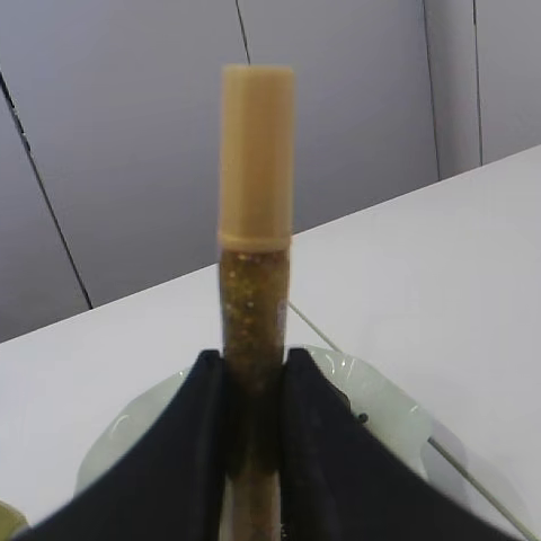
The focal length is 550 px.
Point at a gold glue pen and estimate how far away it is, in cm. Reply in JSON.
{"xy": [257, 112], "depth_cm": 9.4}
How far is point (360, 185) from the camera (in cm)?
125.5
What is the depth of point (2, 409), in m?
0.534
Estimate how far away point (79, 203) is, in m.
1.017
